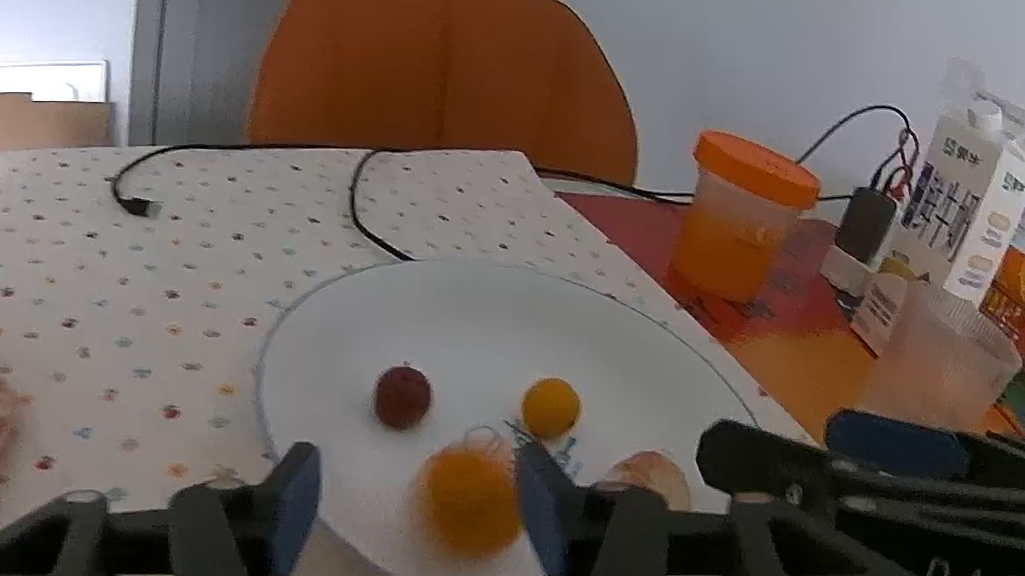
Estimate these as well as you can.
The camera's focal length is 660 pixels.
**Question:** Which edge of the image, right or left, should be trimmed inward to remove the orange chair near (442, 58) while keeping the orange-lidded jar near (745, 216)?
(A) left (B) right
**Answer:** (A) left

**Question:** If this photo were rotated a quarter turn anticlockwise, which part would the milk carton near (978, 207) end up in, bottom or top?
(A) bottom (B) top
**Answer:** (B) top

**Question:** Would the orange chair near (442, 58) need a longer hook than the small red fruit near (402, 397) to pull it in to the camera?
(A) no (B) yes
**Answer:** (B) yes

